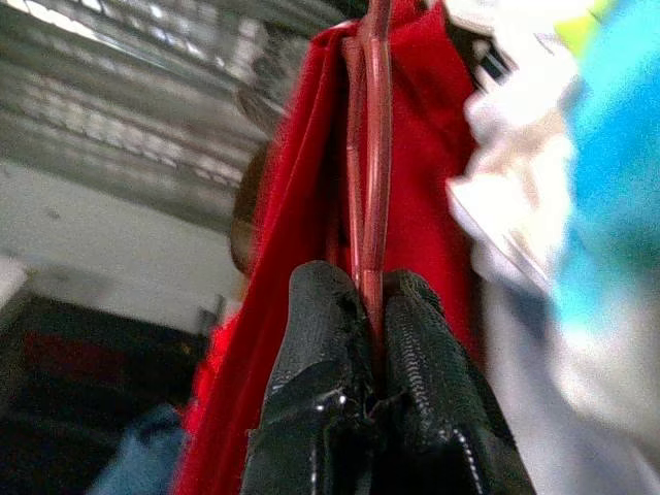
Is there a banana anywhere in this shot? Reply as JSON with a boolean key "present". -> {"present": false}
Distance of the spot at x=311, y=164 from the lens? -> 13.1 cm
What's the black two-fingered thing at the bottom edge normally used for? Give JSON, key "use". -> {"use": "gripping and holding objects"}
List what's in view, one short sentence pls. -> A black two-fingered gripper, a thin reddish rod or hanger between its fingers, red fabric, white and bright blue fabric on the right, and a blurry corrugated ceiling.
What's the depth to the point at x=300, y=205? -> 13.0 cm
